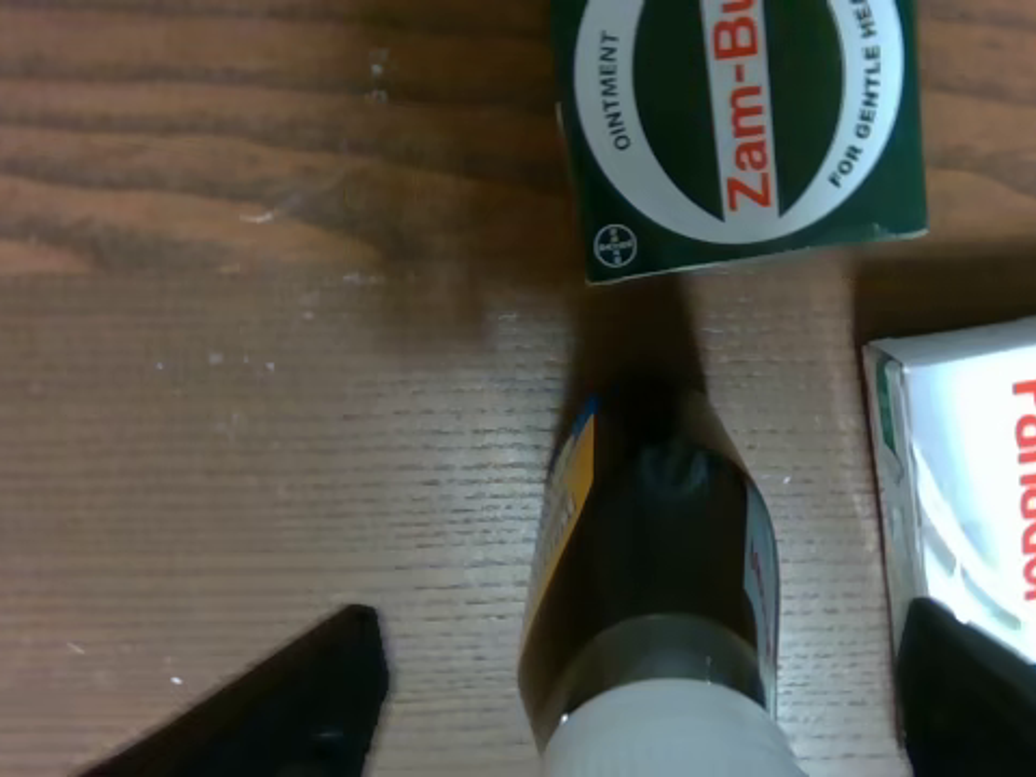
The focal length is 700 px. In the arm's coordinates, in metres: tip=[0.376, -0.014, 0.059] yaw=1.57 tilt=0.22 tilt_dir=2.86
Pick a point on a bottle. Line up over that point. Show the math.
Bottle: pixel (650, 622)
Spot straight below the gripper: (602, 463)
Error right in the picture ≈ 0.003 m
Error up in the picture ≈ 0.011 m, ignoring height (the point only appears below the landing spot because of the viewpoint)
Picture right, in the arm's axes = (cos(yaw), sin(yaw)) = (cos(1.57), sin(1.57)) = (0.001, 1.000)
Picture up, in the arm's axes = (-sin(yaw), cos(yaw)) = (-1.000, 0.001)
Move = error right · picture right + error up · picture up = 0.003 · (0.001, 1.000) + 0.011 · (-1.000, 0.001) = (-0.011, 0.003) m
Goal = tip + move = (0.376, -0.014) + (-0.011, 0.003) = (0.365, -0.011) m
Distance to move = √((-0.011)² + 0.003²) = 0.011 m
Lined up already (within 0.02 m)? 0.011 < 0.02, so yes
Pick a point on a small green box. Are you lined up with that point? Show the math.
Small green box: pixel (741, 111)
Spot straight below the gripper: (602, 463)
Error right in the picture ≈ 0.022 m
Error up in the picture ≈ 0.073 m
Picture right, in the arm's axes = (cos(yaw), sin(yaw)) = (cos(1.57), sin(1.57)) = (0.001, 1.000)
Picture up, in the arm's axes = (-sin(yaw), cos(yaw)) = (-1.000, 0.001)
Move = error right · picture right + error up · picture up = 0.022 · (0.001, 1.000) + 0.073 · (-1.000, 0.001) = (-0.073, 0.022) m
Goal = tip + move = (0.376, -0.014) + (-0.073, 0.022) = (0.303, 0.008) m
Distance to move = √((-0.073)² + 0.022²) = 0.076 m
Lined up (within 0.02 m)? 0.076 ≥ 0.02, so no
